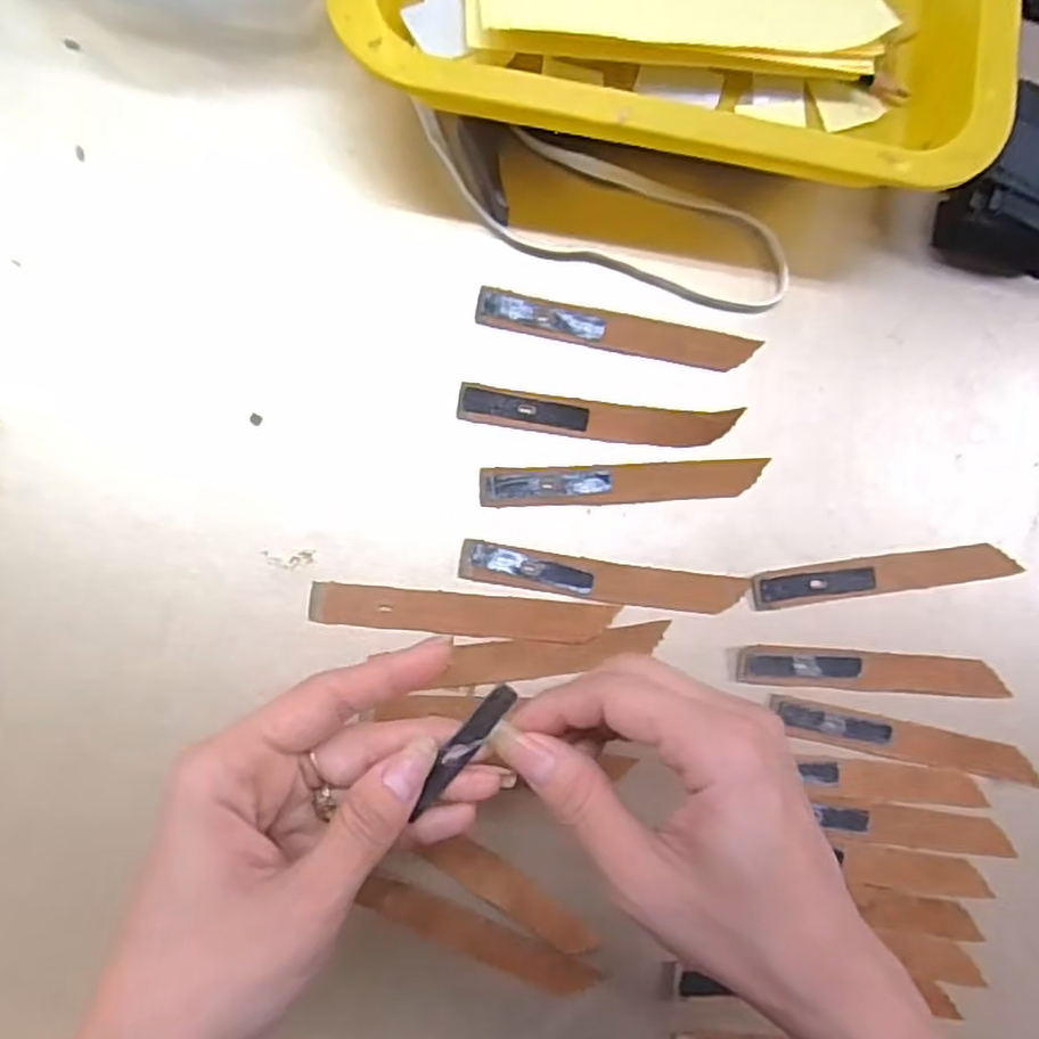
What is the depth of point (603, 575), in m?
0.33
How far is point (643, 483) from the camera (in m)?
0.33
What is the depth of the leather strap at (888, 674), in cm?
34.3
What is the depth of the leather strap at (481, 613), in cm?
32.5
